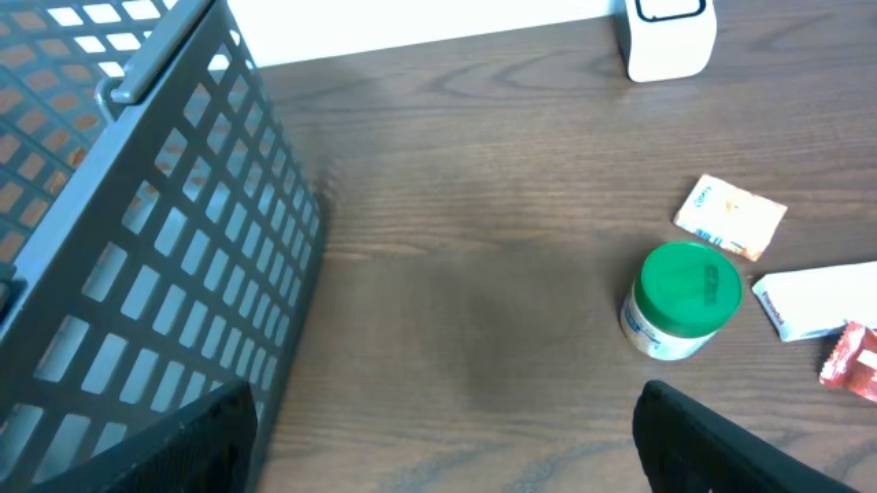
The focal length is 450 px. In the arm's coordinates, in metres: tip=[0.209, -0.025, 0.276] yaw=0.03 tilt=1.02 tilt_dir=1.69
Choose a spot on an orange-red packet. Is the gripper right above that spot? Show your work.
Orange-red packet: at (851, 364)
Going straight down, the gripper lands at: (494, 487)
Error right in the picture: about 0.267 m
Error up in the picture: about 0.078 m
Picture right, in the arm's axes = (cos(yaw), sin(yaw)) = (cos(0.03), sin(0.03)) = (1.000, 0.030)
Picture up, in the arm's axes = (-sin(yaw), cos(yaw)) = (-0.030, 1.000)
Move = error right * picture right + error up * picture up = 0.267 * (1.000, 0.030) + 0.078 * (-0.030, 1.000) = (0.265, 0.086) m
Target = tip + move = (0.209, -0.025) + (0.265, 0.086) = (0.474, 0.061) m
Length of the move = sqrt(0.265^2 + 0.086^2) = 0.279 m
Lined up (within 0.02 m)? 0.279 >= 0.02, so no
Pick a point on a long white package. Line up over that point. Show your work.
Long white package: at (814, 299)
Going straight down, the gripper lands at: (494, 487)
Error right in the picture: about 0.258 m
Error up in the picture: about 0.127 m
Picture right, in the arm's axes = (cos(yaw), sin(yaw)) = (cos(0.03), sin(0.03)) = (1.000, 0.030)
Picture up, in the arm's axes = (-sin(yaw), cos(yaw)) = (-0.030, 1.000)
Move = error right * picture right + error up * picture up = 0.258 * (1.000, 0.030) + 0.127 * (-0.030, 1.000) = (0.254, 0.135) m
Target = tip + move = (0.209, -0.025) + (0.254, 0.135) = (0.463, 0.110) m
Length of the move = sqrt(0.254^2 + 0.135^2) = 0.288 m
Lined up to begin with (within 0.02 m)? 0.288 >= 0.02, so no
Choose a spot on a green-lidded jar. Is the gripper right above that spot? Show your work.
Green-lidded jar: at (683, 300)
Going straight down, the gripper lands at: (494, 487)
Error right in the picture: about 0.138 m
Error up in the picture: about 0.109 m
Picture right, in the arm's axes = (cos(yaw), sin(yaw)) = (cos(0.03), sin(0.03)) = (1.000, 0.030)
Picture up, in the arm's axes = (-sin(yaw), cos(yaw)) = (-0.030, 1.000)
Move = error right * picture right + error up * picture up = 0.138 * (1.000, 0.030) + 0.109 * (-0.030, 1.000) = (0.135, 0.113) m
Target = tip + move = (0.209, -0.025) + (0.135, 0.113) = (0.344, 0.088) m
Length of the move = sqrt(0.135^2 + 0.113^2) = 0.176 m
Lined up (within 0.02 m)? 0.176 >= 0.02, so no
